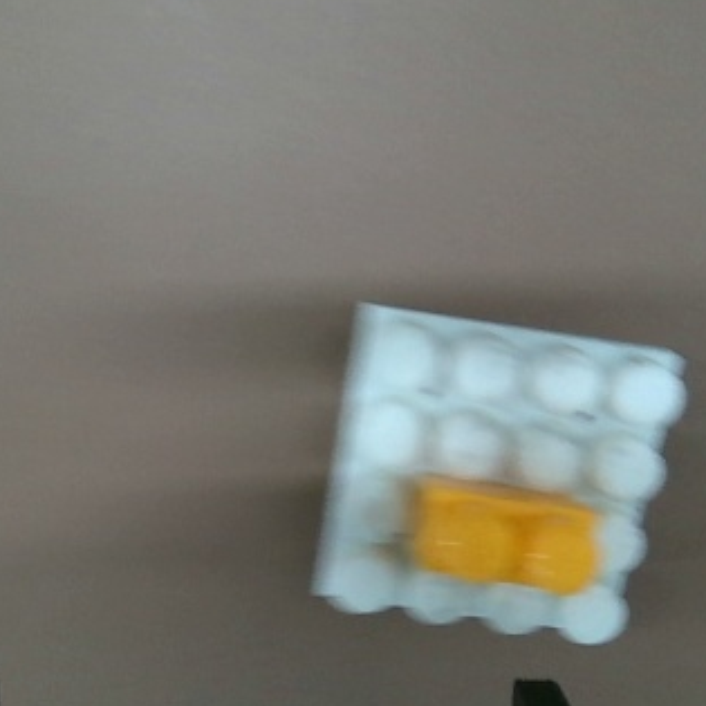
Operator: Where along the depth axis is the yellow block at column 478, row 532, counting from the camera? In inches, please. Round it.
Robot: Close to 12 inches.
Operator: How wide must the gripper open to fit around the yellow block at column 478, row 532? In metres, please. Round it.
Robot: 0.03 metres or so.
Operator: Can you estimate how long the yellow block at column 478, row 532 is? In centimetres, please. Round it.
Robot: Looks like 7 centimetres.
